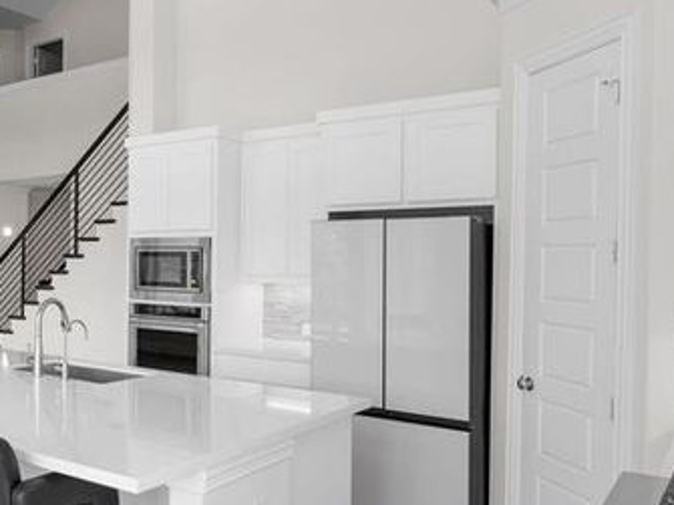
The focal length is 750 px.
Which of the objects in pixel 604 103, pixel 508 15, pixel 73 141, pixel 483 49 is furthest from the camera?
pixel 73 141

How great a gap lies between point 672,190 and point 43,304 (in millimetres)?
2513

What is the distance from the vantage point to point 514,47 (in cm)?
416

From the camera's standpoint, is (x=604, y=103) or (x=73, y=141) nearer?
(x=604, y=103)

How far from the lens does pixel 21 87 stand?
29.9 feet

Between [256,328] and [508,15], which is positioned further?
[256,328]

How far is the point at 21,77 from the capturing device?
1076 cm

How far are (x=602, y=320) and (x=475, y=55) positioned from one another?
224 centimetres

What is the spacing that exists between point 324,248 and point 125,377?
1539 millimetres

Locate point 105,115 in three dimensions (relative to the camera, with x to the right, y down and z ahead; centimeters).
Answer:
(-277, -164, 865)

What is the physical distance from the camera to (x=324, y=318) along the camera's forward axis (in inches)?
178

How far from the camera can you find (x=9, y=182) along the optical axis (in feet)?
30.6

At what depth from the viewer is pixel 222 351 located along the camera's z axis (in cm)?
522

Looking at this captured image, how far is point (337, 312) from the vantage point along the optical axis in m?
4.49

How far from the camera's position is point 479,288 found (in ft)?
13.8

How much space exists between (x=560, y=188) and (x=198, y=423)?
2131 millimetres

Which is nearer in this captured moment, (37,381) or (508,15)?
(37,381)

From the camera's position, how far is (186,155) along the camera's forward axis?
5.32 m

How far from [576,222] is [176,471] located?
92.6 inches

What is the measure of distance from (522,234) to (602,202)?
0.54m

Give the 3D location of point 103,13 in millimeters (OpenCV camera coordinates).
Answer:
(-3187, -3272, 9864)

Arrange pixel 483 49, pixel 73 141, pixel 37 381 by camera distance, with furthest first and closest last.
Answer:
pixel 73 141, pixel 483 49, pixel 37 381

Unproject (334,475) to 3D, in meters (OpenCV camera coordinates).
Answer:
(-0.04, 0.85, 2.98)
